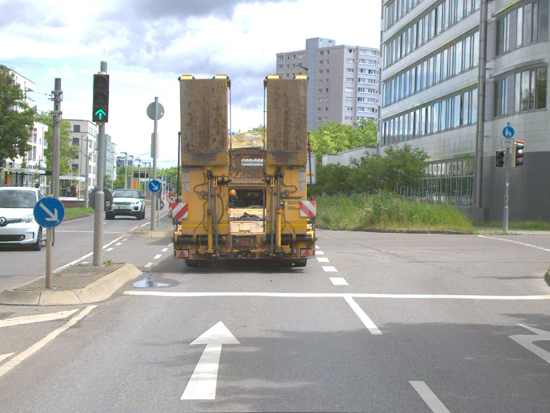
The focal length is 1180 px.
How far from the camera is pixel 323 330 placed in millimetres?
12814

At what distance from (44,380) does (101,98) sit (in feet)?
36.2

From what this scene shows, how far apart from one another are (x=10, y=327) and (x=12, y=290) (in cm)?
481

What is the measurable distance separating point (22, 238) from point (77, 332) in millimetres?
16298

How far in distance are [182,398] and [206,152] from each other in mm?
11904

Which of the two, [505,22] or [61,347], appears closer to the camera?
[61,347]

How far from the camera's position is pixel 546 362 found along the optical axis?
35.2 ft

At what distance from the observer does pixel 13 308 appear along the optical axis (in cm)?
1481

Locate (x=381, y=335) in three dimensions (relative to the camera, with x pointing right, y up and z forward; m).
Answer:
(1.12, -1.34, 12.32)

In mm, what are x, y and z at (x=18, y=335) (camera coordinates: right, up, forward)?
(-2629, -1313, 12080)

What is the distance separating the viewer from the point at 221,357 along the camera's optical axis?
419 inches

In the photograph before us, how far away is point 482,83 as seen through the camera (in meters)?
67.7

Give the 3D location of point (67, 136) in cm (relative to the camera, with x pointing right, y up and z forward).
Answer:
(-1280, 429, 7260)

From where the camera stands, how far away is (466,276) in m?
20.7

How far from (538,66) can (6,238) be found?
118ft

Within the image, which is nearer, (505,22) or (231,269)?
(231,269)

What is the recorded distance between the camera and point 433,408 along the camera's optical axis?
8.31 metres

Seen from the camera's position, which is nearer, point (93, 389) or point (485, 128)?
point (93, 389)

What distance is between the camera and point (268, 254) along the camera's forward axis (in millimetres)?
20478

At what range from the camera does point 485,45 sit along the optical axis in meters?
68.9

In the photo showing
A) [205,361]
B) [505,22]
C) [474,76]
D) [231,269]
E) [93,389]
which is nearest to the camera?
[93,389]

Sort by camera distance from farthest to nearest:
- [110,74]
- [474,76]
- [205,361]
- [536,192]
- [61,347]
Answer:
[474,76]
[536,192]
[110,74]
[61,347]
[205,361]

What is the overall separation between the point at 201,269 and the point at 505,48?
4467cm
